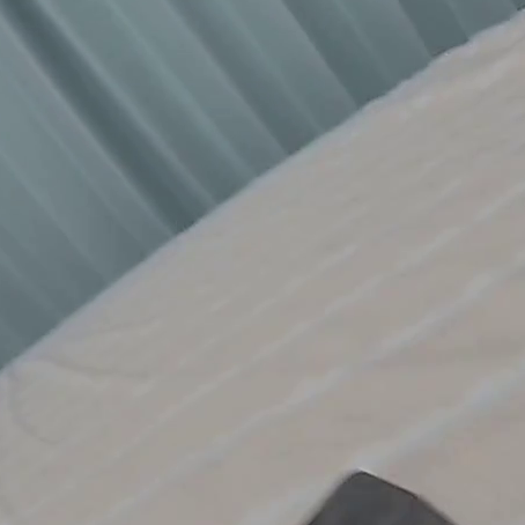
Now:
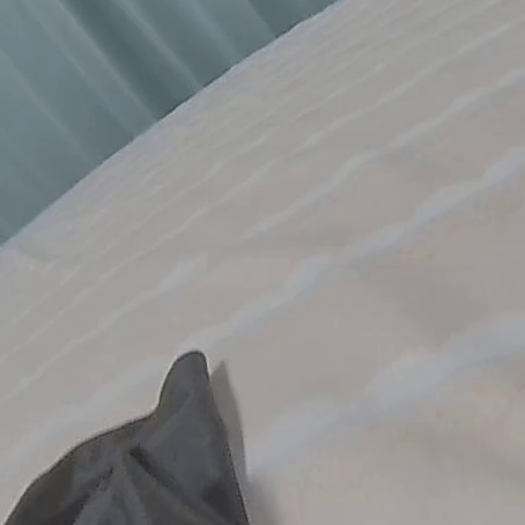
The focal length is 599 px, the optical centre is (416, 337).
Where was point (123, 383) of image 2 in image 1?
[281, 504]
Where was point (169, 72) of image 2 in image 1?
[180, 185]
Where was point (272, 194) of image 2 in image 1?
[391, 308]
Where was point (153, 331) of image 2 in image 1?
[300, 449]
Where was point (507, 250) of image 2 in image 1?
out of view
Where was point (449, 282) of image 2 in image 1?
out of view
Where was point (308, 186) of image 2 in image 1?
[435, 300]
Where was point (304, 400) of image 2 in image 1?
out of view
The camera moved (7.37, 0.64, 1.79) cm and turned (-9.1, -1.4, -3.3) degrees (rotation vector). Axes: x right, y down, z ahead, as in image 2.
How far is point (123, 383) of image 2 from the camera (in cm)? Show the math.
Match in image 1: (281, 504)
Lens distortion: too large to triangulate
Depth by eye ≈ 24.5 cm
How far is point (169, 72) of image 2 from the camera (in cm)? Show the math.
Match in image 1: (180, 185)
Lens distortion: too large to triangulate
Depth by eye ≈ 119.8 cm
